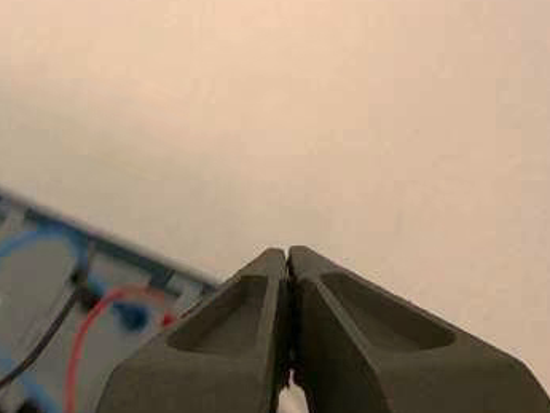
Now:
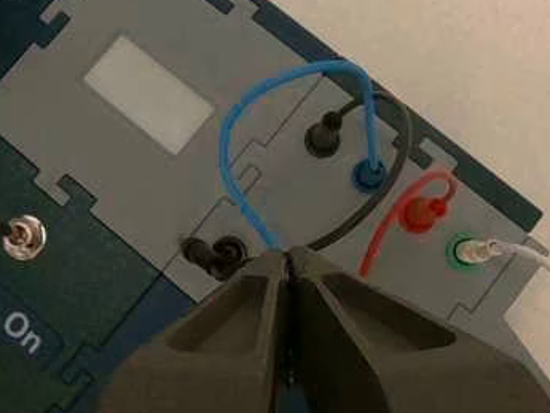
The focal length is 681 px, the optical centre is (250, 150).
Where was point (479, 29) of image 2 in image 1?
[241, 185]
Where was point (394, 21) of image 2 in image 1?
[173, 196]
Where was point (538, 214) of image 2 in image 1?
hidden
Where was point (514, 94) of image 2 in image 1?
[280, 228]
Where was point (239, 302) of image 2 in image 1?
on the gripper
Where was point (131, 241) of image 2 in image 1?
out of view
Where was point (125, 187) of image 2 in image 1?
out of view
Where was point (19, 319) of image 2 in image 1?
out of view
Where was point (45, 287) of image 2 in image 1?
out of view
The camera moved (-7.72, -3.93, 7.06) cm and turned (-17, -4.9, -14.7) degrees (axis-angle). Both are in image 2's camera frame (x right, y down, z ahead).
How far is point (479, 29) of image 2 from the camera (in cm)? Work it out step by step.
In image 1: (241, 185)
Lens distortion: small
Corrected for the turn = (241, 185) rotated by (17, 4.9, 14.7) degrees = (317, -14)
Disparity in x = 317 − 479 = -162 px
Pixels from centre = 317 − 250 = 67 px
Depth = (focal length × move right − pixels from centre × move ahead) / disparity = (681 × (-7.72) − 67 × 7.06) / (-162) = (-5257.32 − 473.02) / (-162) = -5730.34 / (-162) = 35.4 cm
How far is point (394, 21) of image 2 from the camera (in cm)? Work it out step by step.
In image 1: (173, 196)
Lens distortion: small
Corrected for the turn = (173, 196) rotated by (17, 4.9, 14.7) degrees = (247, -21)
Disparity in x = 247 − 394 = -147 px
Pixels from centre = 247 − 250 = -3 px
Depth = (focal length × move right − pixels from centre × move ahead) / disparity = (681 × (-7.72) − (-3) × 7.06) / (-147) = (-5257.32 − (-21.18)) / (-147) = -5236.14 / (-147) = 35.6 cm
